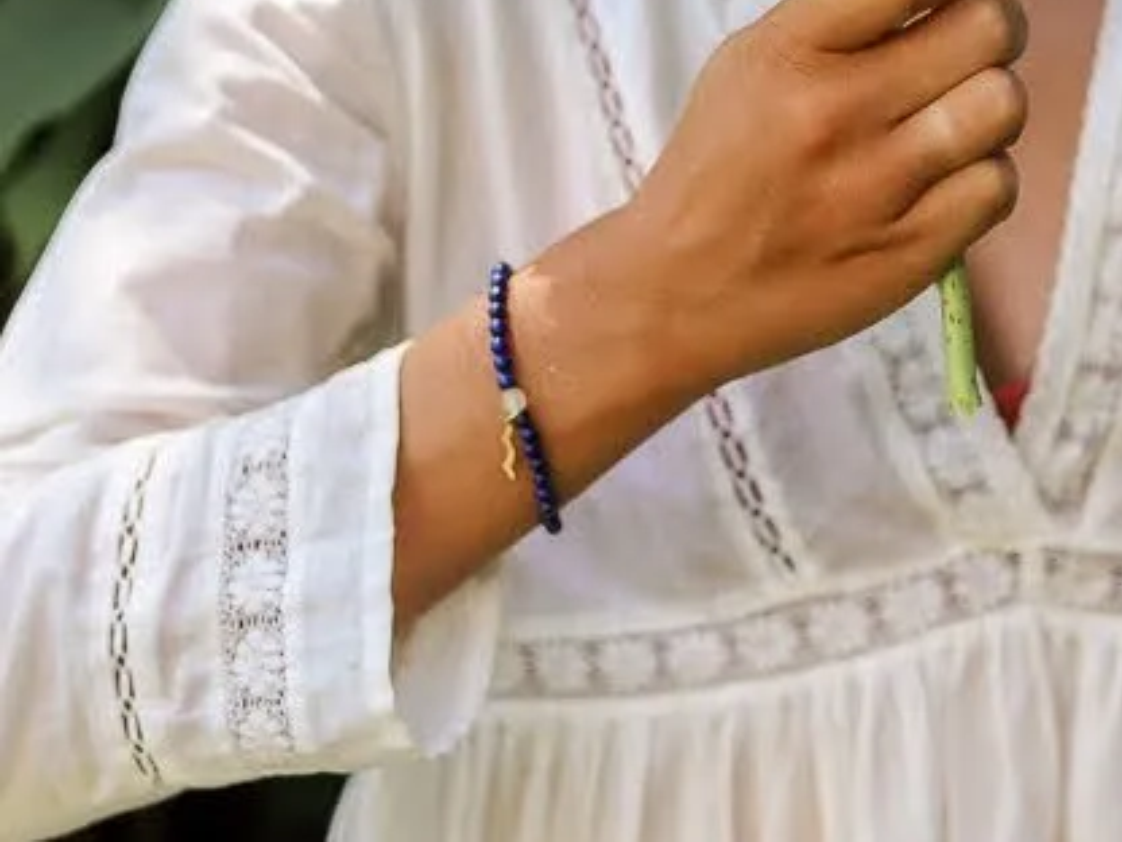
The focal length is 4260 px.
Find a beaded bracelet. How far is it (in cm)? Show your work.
Pixel: (519, 408)
Endpoints: (489, 271), (548, 535)
Size in the image = sqrt((548 - 489)^2 + (535 - 271)^2) = 271 px
True size: about 6.6 cm
Depth = focal length * true size / size in the image = 4260 * 6.6 / 271 = 103.7 cm
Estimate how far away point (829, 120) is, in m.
0.988
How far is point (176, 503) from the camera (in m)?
1.053
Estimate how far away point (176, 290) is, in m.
1.097
